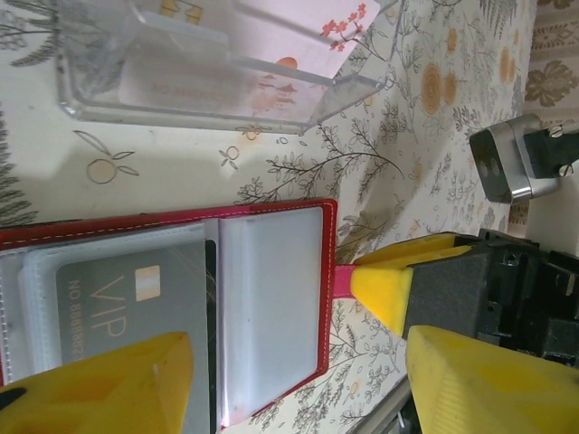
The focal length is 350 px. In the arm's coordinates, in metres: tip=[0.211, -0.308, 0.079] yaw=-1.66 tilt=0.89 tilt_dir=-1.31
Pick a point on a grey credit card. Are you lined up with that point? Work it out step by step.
Grey credit card: at (127, 294)
Where the gripper would land if lowered straight down: (185, 294)
Offset right in the picture: about -0.021 m
Offset up in the picture: about 0.006 m
Picture right, in the arm's axes = (cos(yaw), sin(yaw)) = (cos(-1.66), sin(-1.66)) = (-0.089, -0.996)
Picture up, in the arm's axes = (-sin(yaw), cos(yaw)) = (0.996, -0.089)
Move = offset right * picture right + offset up * picture up = -0.021 * (-0.089, -0.996) + 0.006 * (0.996, -0.089) = (0.008, 0.020) m
Goal = tip + move = (0.211, -0.308) + (0.008, 0.020) = (0.219, -0.288) m
Length of the move = sqrt(0.008^2 + 0.020^2) = 0.022 m
Lined up (within 0.02 m)? 0.022 >= 0.02, so no
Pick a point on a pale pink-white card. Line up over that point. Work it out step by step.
Pale pink-white card: at (289, 27)
Where the gripper would land if lowered straight down: (185, 294)
Offset right in the picture: about 0.030 m
Offset up in the picture: about 0.091 m
Picture right, in the arm's axes = (cos(yaw), sin(yaw)) = (cos(-1.66), sin(-1.66)) = (-0.089, -0.996)
Picture up, in the arm's axes = (-sin(yaw), cos(yaw)) = (0.996, -0.089)
Move = offset right * picture right + offset up * picture up = 0.030 * (-0.089, -0.996) + 0.091 * (0.996, -0.089) = (0.088, -0.038) m
Goal = tip + move = (0.211, -0.308) + (0.088, -0.038) = (0.299, -0.346) m
Length of the move = sqrt(0.088^2 + (-0.038)^2) = 0.096 m
Lined up before the move (within 0.02 m)? 0.096 >= 0.02, so no
